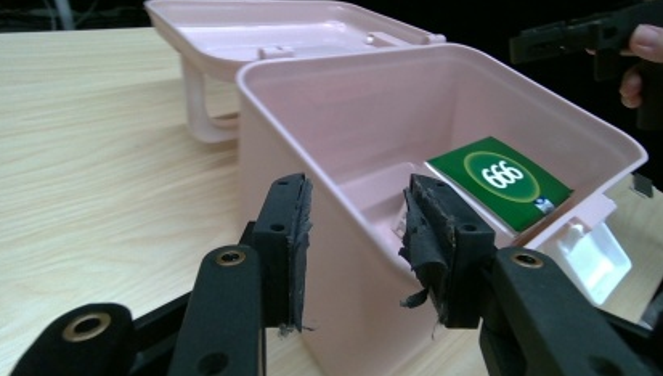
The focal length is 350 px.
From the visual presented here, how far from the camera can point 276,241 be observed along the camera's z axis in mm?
74

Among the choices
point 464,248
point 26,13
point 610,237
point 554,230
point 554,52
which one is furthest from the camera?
point 26,13

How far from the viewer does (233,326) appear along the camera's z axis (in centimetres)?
5.3

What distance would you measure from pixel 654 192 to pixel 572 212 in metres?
0.421

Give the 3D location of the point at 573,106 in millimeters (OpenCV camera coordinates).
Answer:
(171, -57, 244)

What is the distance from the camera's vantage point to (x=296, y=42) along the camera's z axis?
13.02 inches

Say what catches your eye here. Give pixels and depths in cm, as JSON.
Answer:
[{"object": "card", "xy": [498, 179], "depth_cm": 24.2}, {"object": "box", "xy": [350, 114], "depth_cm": 26.8}]

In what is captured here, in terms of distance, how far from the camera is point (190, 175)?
0.963 feet

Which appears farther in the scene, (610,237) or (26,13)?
(26,13)

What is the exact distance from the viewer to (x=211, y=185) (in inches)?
11.45

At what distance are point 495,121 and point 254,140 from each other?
21.2 cm

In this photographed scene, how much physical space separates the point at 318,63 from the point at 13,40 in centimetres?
39.0

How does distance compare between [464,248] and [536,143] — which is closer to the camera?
[464,248]

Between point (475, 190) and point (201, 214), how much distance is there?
20.0 cm

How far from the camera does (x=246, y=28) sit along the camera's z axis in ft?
1.099

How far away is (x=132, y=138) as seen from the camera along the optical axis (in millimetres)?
311

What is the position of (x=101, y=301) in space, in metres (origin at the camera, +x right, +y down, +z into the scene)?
(-0.141, 0.069, 0.211)

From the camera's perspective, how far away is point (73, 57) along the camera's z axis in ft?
1.262
